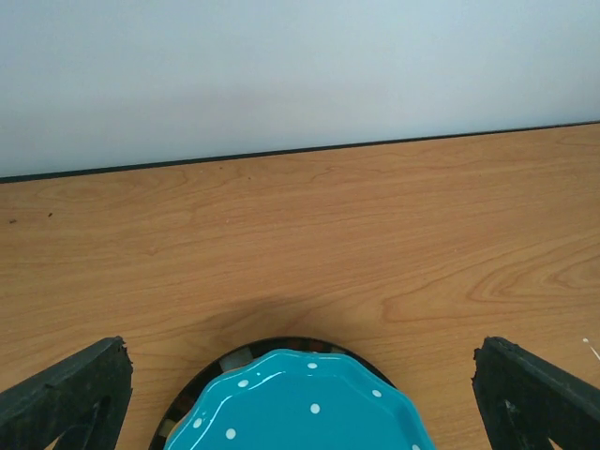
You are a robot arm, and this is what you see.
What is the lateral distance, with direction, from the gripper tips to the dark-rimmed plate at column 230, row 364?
58 mm to the left to line up with the dark-rimmed plate at column 230, row 364.
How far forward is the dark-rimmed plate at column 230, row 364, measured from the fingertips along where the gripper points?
About 154 mm.
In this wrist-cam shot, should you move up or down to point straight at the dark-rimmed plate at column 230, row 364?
Direction: down.
